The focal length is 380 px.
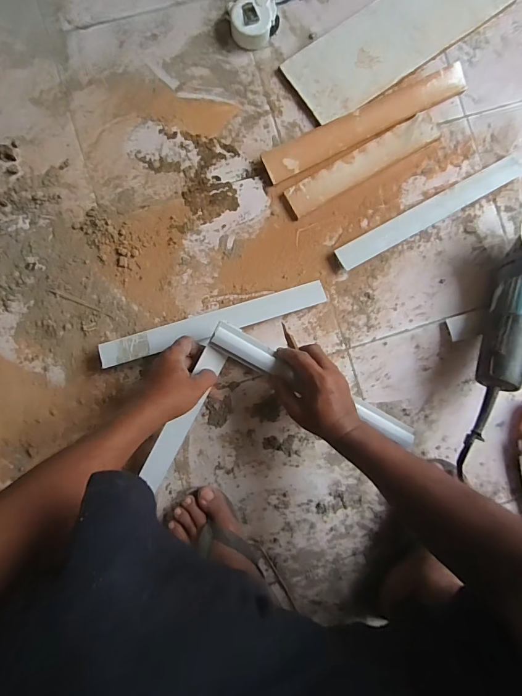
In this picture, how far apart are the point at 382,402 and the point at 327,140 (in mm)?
418

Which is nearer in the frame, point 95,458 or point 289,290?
point 95,458

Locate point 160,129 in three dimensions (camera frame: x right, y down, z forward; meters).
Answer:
(-0.157, -0.343, 0.590)

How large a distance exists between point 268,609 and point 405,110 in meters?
0.702

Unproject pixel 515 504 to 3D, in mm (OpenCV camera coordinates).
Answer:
(395, 243, 584)

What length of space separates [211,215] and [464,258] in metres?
0.412

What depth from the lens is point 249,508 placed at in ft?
1.871

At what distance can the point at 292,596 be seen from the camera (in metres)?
0.563

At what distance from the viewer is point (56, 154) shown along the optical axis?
1.908 ft

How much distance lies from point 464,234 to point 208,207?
1.352ft

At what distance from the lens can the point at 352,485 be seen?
0.580 meters

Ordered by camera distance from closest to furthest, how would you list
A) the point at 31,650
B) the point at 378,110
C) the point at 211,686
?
the point at 31,650 < the point at 211,686 < the point at 378,110

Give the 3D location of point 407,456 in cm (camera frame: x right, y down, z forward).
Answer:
(16.0, 11.8, 41.1)

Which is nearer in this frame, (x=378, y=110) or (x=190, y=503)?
(x=190, y=503)

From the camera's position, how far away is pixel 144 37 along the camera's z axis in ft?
1.958

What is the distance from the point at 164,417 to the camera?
0.433m

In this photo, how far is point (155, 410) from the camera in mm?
426

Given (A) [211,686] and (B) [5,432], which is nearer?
(A) [211,686]

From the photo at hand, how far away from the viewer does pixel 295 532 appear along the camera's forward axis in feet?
1.873

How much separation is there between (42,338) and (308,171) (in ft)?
1.581

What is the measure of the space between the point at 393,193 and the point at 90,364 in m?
0.547

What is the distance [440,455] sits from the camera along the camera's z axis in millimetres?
588

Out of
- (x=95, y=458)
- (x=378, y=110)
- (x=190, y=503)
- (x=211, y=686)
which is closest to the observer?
(x=211, y=686)
